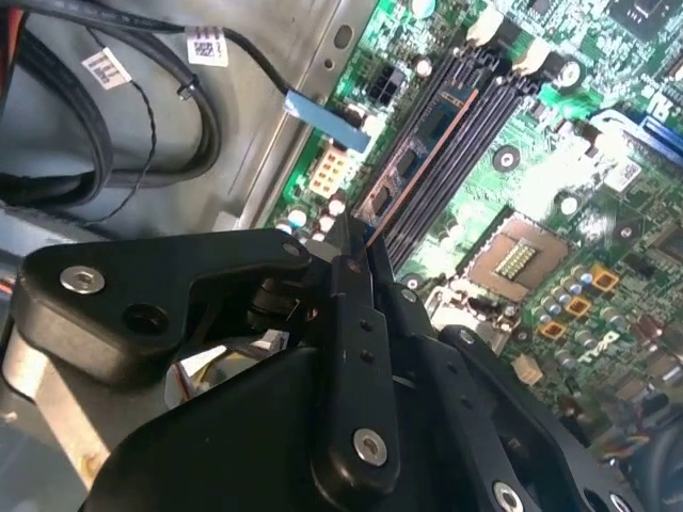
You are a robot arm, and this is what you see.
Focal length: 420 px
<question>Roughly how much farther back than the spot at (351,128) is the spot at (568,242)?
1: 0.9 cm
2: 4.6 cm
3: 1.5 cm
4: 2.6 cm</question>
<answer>2</answer>
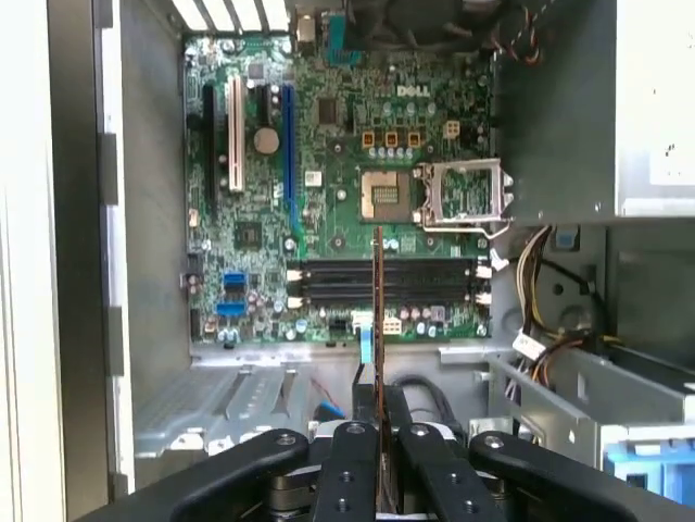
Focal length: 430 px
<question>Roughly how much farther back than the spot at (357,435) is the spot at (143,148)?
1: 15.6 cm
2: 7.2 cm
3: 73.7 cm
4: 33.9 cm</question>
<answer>1</answer>
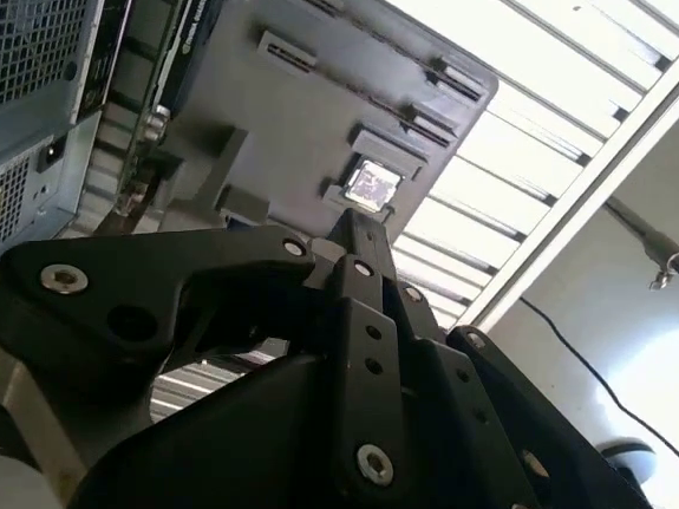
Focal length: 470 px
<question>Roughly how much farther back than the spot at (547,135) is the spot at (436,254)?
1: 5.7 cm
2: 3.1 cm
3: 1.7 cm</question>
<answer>1</answer>
